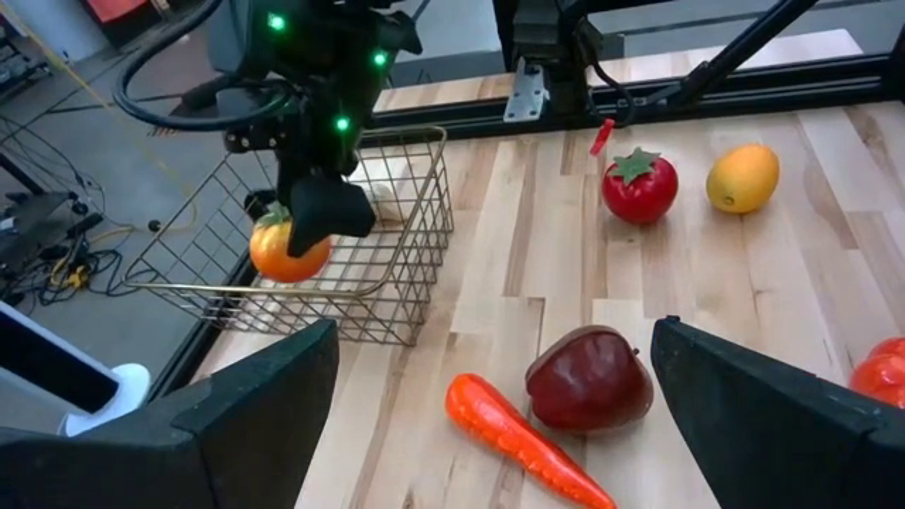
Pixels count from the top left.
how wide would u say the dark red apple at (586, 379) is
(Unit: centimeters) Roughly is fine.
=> 8 centimeters
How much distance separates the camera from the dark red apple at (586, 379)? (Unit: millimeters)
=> 306 millimeters
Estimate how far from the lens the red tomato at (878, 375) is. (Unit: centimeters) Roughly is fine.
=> 28 centimeters
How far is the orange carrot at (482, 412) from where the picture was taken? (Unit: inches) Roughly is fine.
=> 13 inches
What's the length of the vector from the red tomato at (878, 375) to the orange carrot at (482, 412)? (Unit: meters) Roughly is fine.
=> 0.25 meters
